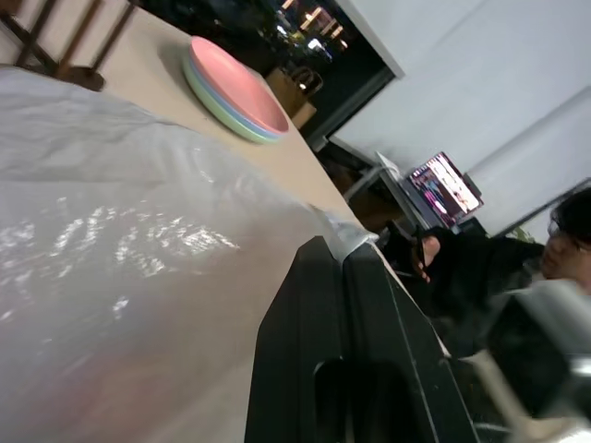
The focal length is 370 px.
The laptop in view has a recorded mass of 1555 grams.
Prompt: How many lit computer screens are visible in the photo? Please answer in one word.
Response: One

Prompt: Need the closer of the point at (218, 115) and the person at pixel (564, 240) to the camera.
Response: the point at (218, 115)

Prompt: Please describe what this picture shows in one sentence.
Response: A dark gripper is positioned beside a translucent plastic sheet or bag on a light-coloured table, with a stack of pastel dishes, a lit screen and a person wearing glasses beyond it.

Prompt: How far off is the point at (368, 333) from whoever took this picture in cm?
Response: about 6.1 centimeters

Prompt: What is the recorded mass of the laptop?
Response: 1555 grams

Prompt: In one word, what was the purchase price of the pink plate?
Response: Unknown

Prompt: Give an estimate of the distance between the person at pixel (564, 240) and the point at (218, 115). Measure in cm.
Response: about 85.2 centimeters

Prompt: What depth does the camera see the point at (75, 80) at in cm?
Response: about 31.1 centimeters

